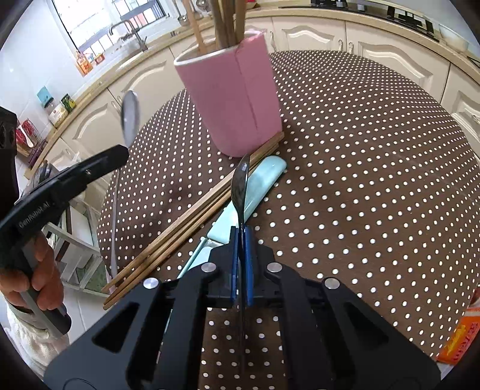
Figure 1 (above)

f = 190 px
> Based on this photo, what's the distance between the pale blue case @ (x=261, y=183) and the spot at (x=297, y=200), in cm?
3.4
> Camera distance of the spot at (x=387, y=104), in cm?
17.5
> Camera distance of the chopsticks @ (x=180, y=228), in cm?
15.6
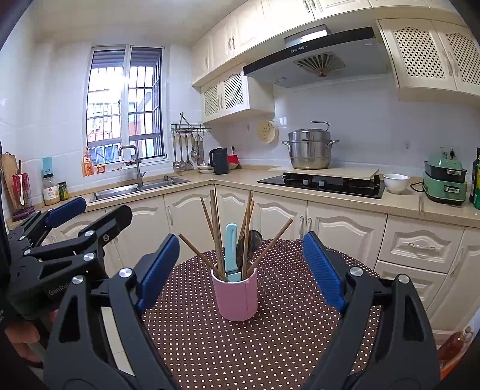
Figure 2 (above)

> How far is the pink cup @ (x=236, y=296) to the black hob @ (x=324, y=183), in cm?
78.8
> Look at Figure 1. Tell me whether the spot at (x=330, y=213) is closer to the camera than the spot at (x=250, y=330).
No.
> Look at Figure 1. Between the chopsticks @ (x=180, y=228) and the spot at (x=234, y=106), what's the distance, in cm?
11.4
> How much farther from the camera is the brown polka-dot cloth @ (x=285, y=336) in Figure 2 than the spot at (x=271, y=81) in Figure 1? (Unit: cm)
9.4
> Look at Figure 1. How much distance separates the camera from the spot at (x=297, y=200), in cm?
14.6
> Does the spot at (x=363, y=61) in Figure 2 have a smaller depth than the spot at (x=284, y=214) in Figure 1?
No.
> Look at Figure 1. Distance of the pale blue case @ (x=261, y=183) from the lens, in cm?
15.8
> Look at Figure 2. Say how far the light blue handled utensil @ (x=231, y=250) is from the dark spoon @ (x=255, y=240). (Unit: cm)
4.8
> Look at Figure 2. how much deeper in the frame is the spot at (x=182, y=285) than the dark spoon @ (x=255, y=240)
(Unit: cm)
6.4
